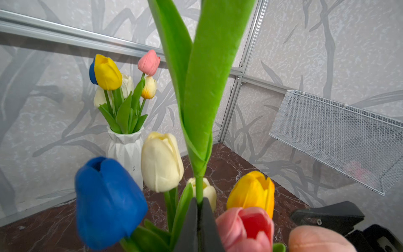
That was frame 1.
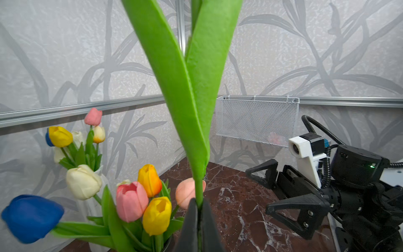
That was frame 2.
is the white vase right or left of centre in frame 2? Left
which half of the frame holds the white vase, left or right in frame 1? Left
